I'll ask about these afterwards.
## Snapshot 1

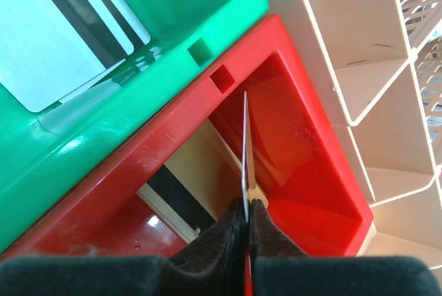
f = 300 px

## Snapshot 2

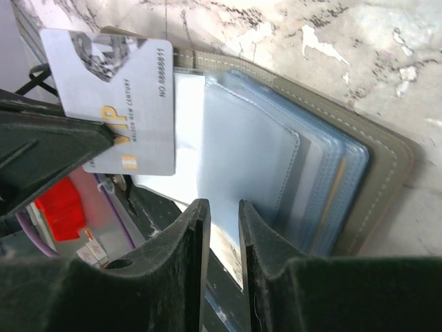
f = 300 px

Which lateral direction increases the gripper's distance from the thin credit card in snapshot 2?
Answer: Right.
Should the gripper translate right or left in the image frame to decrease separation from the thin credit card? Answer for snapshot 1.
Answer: Left.
